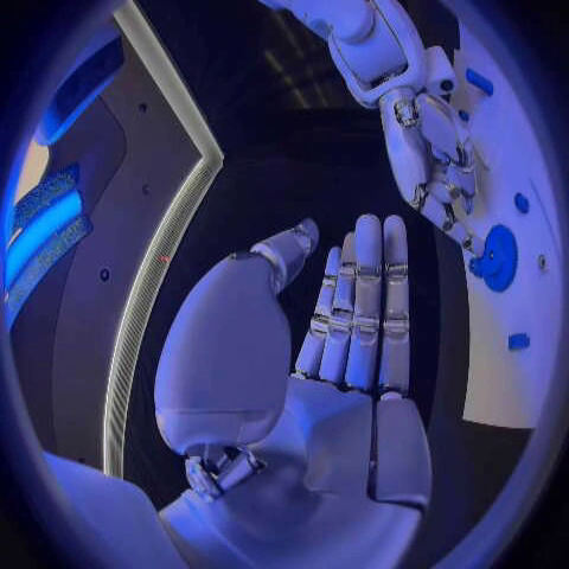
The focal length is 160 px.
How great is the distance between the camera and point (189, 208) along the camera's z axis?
133.1 cm
